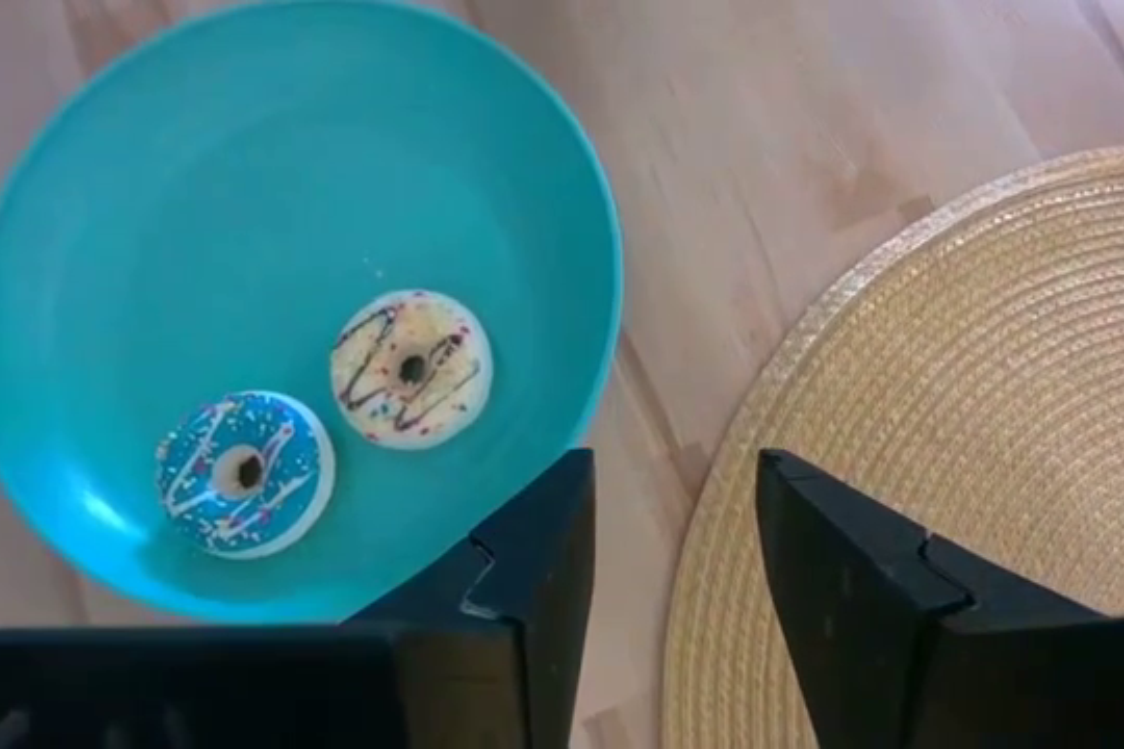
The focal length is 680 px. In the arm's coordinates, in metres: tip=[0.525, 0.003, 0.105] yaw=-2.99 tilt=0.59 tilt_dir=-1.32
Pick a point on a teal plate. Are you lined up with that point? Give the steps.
Teal plate: at (588, 229)
Where the gripper would land: (682, 512)
Offset right in the image ~ -0.029 m
Offset up in the image ~ 0.083 m
Image right, in the arm's axes = (cos(yaw), sin(yaw)) = (cos(-2.99), sin(-2.99)) = (-0.989, -0.151)
Image up, in the arm's axes = (-sin(yaw), cos(yaw)) = (0.151, -0.989)
Move = offset right * image right + offset up * image up = -0.029 * (-0.989, -0.151) + 0.083 * (0.151, -0.989) = (0.041, -0.078) m
New position = tip + move = (0.525, 0.003) + (0.041, -0.078) = (0.566, -0.075) m
Distance to move = sqrt(0.041**2 + (-0.078)**2) = 0.088 m
Lined up (within 0.02 m)? 0.088 >= 0.02, so no
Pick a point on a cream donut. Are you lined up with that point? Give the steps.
Cream donut: at (411, 369)
Where the gripper would land: (682, 512)
Offset right in the image ~ -0.080 m
Offset up in the image ~ 0.040 m
Image right, in the arm's axes = (cos(yaw), sin(yaw)) = (cos(-2.99), sin(-2.99)) = (-0.989, -0.151)
Image up, in the arm's axes = (-sin(yaw), cos(yaw)) = (0.151, -0.989)
Move = offset right * image right + offset up * image up = -0.080 * (-0.989, -0.151) + 0.040 * (0.151, -0.989) = (0.085, -0.027) m
New position = tip + move = (0.525, 0.003) + (0.085, -0.027) = (0.610, -0.024) m
Distance to move = sqrt(0.085**2 + (-0.027)**2) = 0.089 m
Lined up (within 0.02 m)? 0.089 >= 0.02, so no
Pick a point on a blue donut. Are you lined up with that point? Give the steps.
Blue donut: at (244, 473)
Where the gripper would land: (682, 512)
Offset right in the image ~ -0.131 m
Offset up in the image ~ 0.010 m
Image right, in the arm's axes = (cos(yaw), sin(yaw)) = (cos(-2.99), sin(-2.99)) = (-0.989, -0.151)
Image up, in the arm's axes = (-sin(yaw), cos(yaw)) = (0.151, -0.989)
Move = offset right * image right + offset up * image up = -0.131 * (-0.989, -0.151) + 0.010 * (0.151, -0.989) = (0.131, 0.010) m
New position = tip + move = (0.525, 0.003) + (0.131, 0.010) = (0.656, 0.013) m
Distance to move = sqrt(0.131**2 + 0.010**2) = 0.131 m
Lined up (within 0.02 m)? 0.131 >= 0.02, so no
